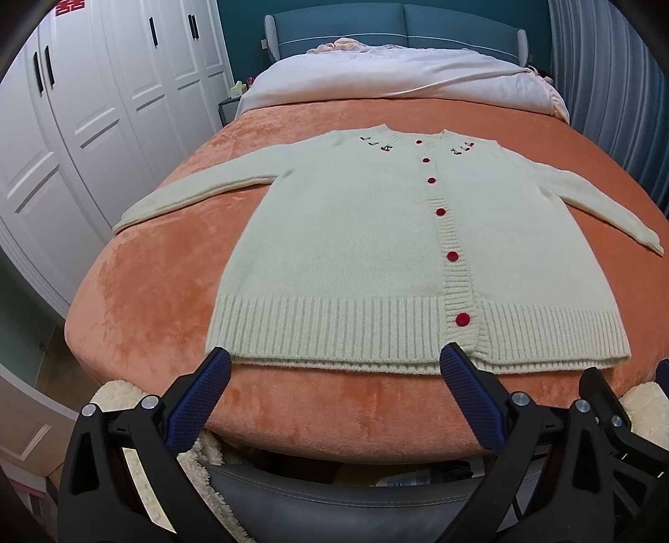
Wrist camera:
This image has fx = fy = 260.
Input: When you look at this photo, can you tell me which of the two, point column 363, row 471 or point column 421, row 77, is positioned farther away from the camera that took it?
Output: Point column 421, row 77.
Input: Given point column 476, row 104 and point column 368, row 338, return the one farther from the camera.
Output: Point column 476, row 104.
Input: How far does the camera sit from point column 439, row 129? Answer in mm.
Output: 557 millimetres.
